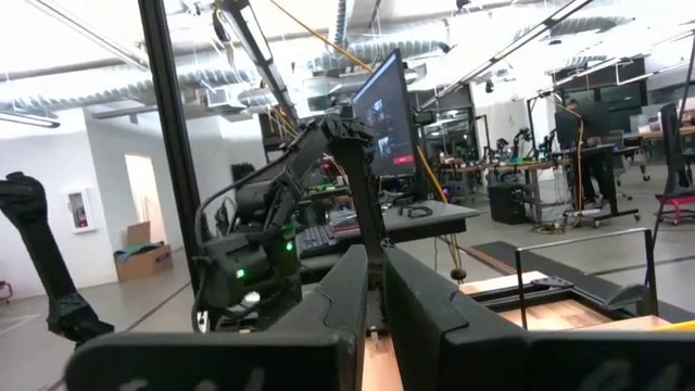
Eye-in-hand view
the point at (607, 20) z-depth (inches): 156.3
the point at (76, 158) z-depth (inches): 172.4
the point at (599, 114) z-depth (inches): 139.8
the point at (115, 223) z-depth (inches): 179.1
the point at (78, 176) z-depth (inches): 172.4
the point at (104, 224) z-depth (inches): 174.5
